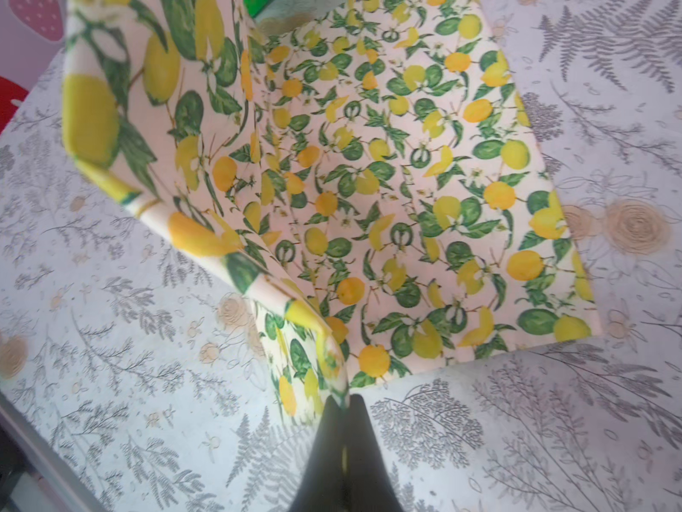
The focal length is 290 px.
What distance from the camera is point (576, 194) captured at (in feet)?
0.72

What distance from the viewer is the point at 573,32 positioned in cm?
25.1

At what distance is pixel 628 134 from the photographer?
22.0 centimetres

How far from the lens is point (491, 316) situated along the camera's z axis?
21.5 centimetres

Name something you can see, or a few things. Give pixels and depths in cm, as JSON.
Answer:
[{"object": "lemon skirt", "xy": [429, 200], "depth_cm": 24.5}]

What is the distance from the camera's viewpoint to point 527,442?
0.19 metres

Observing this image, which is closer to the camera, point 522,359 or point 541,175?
point 522,359

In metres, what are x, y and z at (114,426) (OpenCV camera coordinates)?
(-0.205, 0.143, 0.264)

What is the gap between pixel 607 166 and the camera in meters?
0.22

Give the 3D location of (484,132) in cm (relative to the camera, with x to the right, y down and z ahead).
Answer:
(12.6, -10.1, 24.8)

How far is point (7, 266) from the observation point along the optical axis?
0.35 meters

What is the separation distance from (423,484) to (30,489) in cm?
34.9

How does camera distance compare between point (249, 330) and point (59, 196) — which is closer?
point (249, 330)

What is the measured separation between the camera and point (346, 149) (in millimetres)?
275

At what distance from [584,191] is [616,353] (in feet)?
0.37

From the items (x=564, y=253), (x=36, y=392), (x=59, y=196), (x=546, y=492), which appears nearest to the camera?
(x=546, y=492)

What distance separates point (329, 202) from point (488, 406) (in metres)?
0.20

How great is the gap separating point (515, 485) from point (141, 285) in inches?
13.86
